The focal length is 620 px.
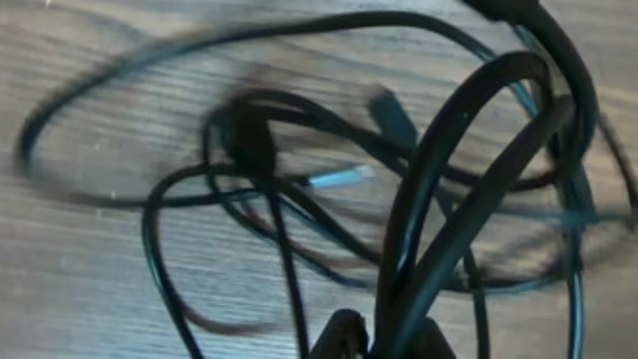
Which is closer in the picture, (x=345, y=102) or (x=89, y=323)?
(x=345, y=102)

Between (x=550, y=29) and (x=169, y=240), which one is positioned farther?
(x=169, y=240)

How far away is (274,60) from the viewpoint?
283 millimetres

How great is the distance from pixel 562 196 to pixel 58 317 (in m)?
0.247

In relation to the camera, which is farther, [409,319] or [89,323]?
[89,323]

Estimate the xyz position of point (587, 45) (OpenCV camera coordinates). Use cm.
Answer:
(13.0, -6.5, 28.5)

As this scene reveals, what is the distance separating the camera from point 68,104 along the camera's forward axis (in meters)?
0.286

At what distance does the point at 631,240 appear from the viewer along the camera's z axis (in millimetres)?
310

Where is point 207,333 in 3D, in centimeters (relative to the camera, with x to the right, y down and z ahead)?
(-5.2, 7.3, 31.3)

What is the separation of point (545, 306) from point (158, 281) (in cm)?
19.2

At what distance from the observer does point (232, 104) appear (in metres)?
0.288

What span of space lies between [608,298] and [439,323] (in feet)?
0.298

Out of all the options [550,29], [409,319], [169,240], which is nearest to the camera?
[409,319]

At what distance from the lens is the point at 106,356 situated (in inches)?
12.38

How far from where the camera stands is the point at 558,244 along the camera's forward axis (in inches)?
12.15

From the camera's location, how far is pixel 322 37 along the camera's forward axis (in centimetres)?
28.1

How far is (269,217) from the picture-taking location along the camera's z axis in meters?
0.301

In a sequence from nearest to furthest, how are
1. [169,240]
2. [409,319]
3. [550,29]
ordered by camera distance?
1. [409,319]
2. [550,29]
3. [169,240]

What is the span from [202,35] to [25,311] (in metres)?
0.151

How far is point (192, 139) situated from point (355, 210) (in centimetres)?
8.2

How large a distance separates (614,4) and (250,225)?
204 mm

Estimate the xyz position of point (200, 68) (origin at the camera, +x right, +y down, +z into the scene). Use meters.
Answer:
(-0.052, -0.050, 0.283)

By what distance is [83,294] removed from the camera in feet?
1.007
